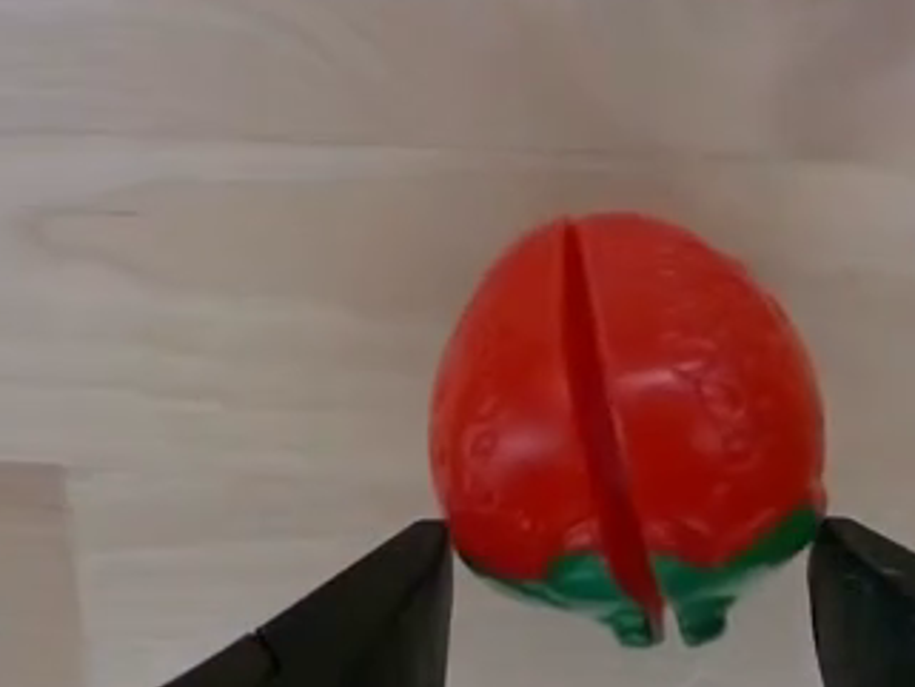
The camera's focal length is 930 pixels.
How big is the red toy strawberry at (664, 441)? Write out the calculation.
Actual size: about 4.2 cm
Endpoints: (451, 340), (816, 513)
Size in pixels = sqrt((816 - 451)^2 + (513 - 340)^2) = 404 px
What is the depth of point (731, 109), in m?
0.113
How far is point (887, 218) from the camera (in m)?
0.116
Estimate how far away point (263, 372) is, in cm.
12.6
